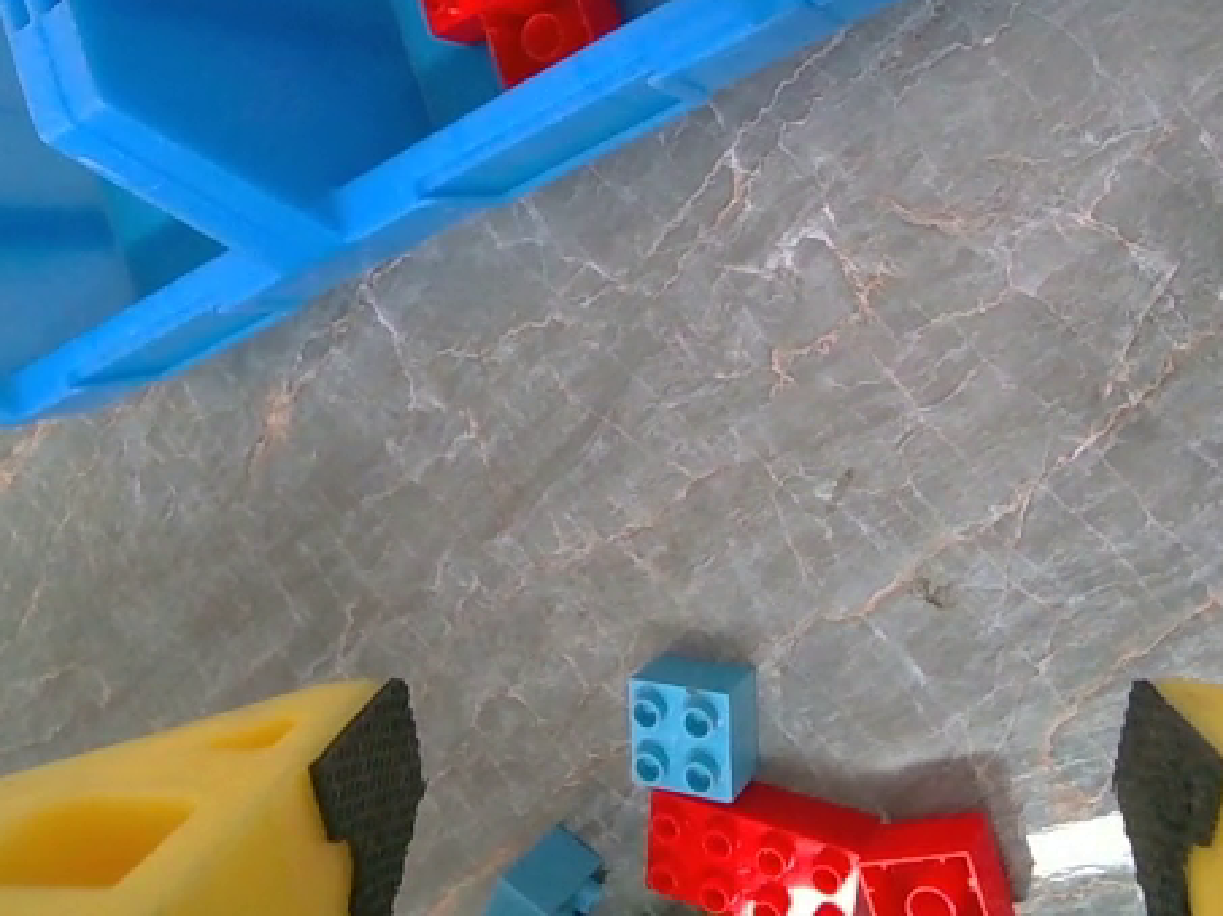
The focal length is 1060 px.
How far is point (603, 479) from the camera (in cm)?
32.3
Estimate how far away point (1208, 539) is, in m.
0.257
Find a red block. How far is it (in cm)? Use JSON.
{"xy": [770, 857], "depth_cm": 28.9}
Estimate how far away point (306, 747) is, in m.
0.075
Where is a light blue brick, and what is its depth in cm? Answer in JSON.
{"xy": [692, 709], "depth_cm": 29.0}
